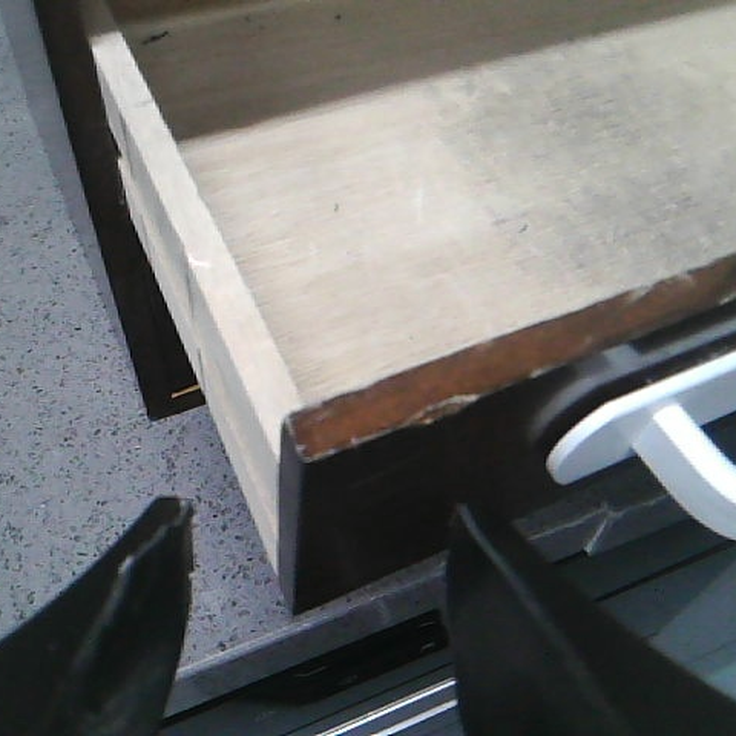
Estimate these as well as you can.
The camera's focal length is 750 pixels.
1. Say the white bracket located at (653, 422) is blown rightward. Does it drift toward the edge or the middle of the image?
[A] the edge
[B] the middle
[A] the edge
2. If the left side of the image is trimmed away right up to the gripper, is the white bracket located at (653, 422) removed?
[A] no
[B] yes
[A] no
